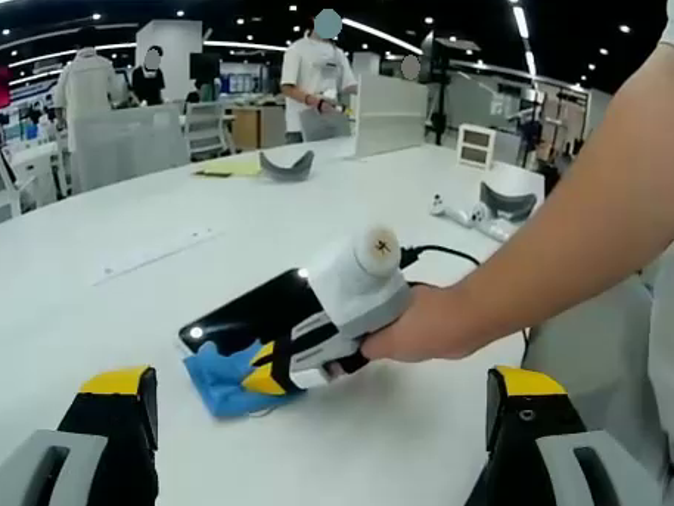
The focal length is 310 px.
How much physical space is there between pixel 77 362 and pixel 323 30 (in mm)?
1942

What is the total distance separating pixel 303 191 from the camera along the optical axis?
2.861 ft

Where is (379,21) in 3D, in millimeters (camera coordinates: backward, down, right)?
(-4602, -4260, 881)

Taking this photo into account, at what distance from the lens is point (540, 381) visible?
0.089 m

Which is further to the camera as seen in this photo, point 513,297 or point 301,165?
point 301,165

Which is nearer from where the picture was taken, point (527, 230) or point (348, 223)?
point (527, 230)

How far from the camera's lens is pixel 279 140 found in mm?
4543

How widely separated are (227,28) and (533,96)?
19.855ft

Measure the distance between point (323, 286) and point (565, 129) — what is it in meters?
5.957

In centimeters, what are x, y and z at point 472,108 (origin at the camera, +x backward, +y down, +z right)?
(-524.2, -276.9, 271.1)

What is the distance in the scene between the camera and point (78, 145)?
75.9cm

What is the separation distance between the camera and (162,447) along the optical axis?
0.728 feet

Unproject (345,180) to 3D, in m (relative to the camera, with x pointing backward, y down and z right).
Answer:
(-0.990, -0.232, 0.030)

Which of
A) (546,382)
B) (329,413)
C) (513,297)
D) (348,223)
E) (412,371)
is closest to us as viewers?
(546,382)

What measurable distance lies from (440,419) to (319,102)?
5.436 feet

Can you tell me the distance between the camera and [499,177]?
1.266 m

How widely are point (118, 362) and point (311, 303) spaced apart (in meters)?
0.277

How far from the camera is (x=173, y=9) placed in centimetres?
361.4

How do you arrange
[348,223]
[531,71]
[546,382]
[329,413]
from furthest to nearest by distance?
1. [531,71]
2. [348,223]
3. [329,413]
4. [546,382]

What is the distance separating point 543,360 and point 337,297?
0.326 metres

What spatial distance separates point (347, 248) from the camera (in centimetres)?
22.5

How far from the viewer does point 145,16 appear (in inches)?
137.28
